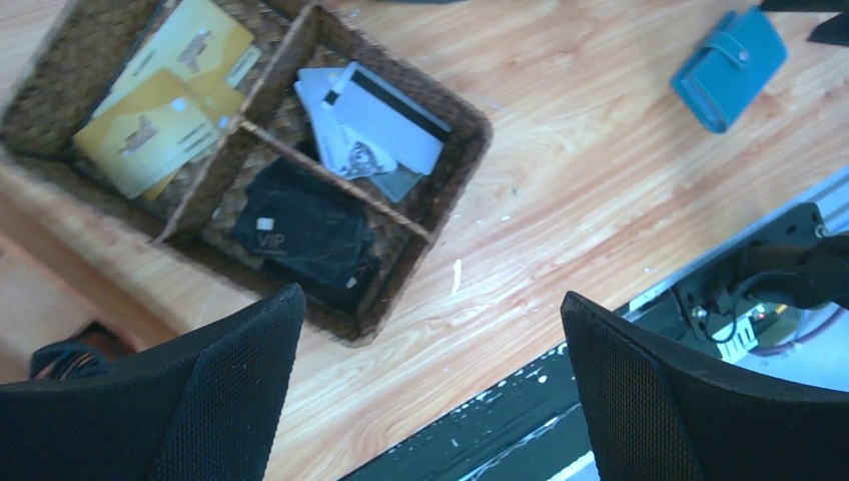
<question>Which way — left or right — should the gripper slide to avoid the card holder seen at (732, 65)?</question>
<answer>Left.</answer>
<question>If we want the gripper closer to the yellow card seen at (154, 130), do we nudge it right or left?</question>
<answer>Left.</answer>
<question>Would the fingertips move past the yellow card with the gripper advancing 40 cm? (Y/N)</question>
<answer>Y.</answer>
